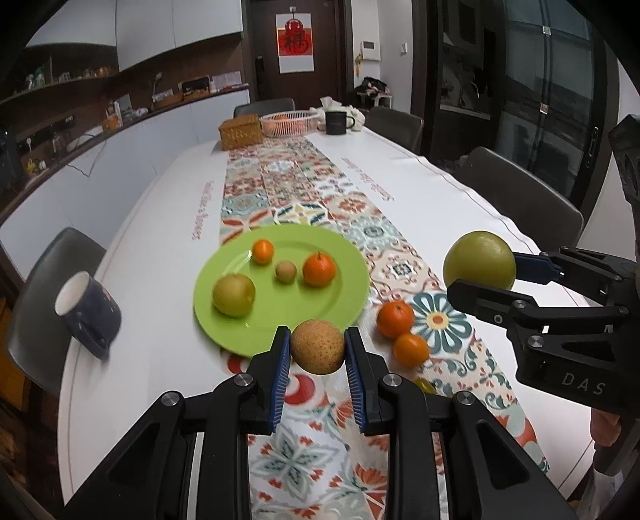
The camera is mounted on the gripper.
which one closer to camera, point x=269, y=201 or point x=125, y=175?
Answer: point x=269, y=201
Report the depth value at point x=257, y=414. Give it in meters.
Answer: 0.064 meters
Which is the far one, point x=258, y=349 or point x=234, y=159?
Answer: point x=234, y=159
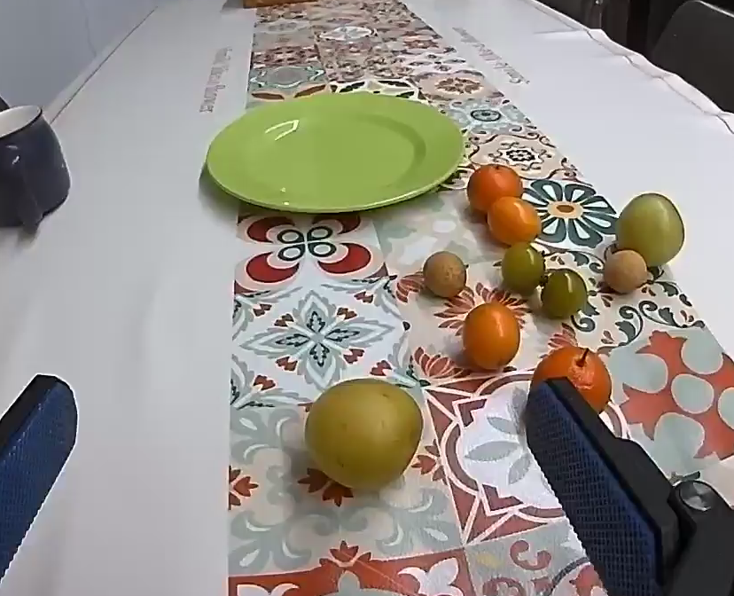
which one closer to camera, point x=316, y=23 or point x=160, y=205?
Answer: point x=160, y=205
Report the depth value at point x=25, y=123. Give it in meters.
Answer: 0.397 meters
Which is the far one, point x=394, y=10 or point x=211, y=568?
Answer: point x=394, y=10
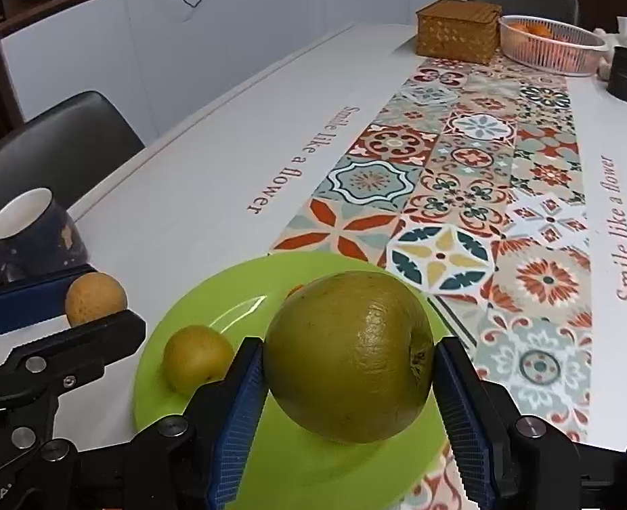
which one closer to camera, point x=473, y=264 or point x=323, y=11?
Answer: point x=473, y=264
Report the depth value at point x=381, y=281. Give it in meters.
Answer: 0.114 meters
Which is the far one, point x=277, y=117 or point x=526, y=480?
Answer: point x=277, y=117
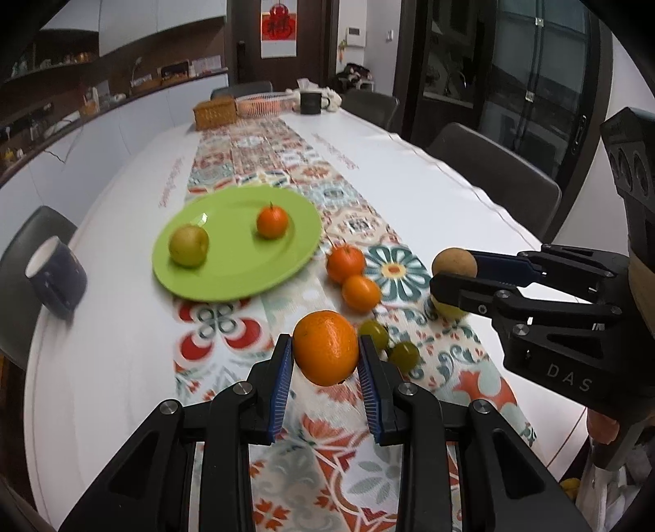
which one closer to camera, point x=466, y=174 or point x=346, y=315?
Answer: point x=346, y=315
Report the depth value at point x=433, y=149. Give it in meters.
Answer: 0.563 meters
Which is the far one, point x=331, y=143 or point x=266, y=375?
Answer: point x=331, y=143
